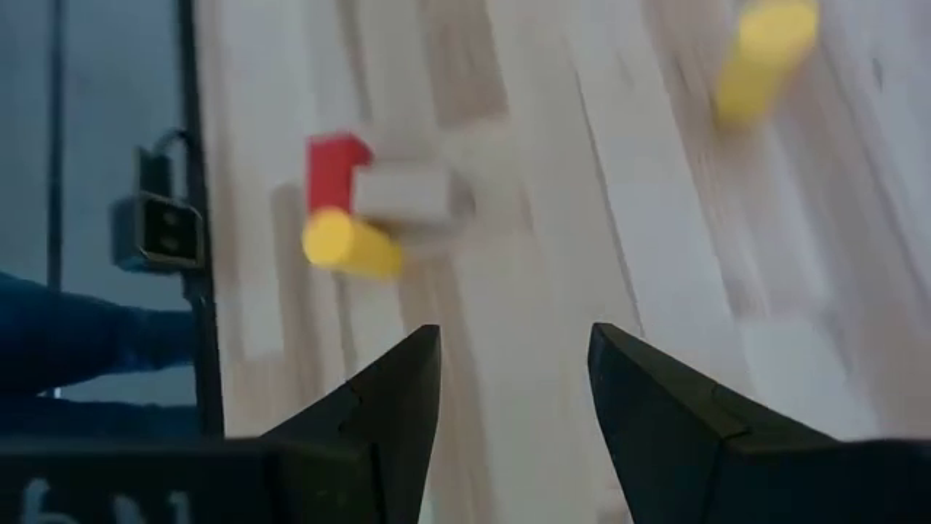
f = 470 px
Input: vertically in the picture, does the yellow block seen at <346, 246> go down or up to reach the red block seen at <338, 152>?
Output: up
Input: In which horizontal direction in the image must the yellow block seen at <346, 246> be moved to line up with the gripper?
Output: right
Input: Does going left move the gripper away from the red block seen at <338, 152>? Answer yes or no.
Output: no
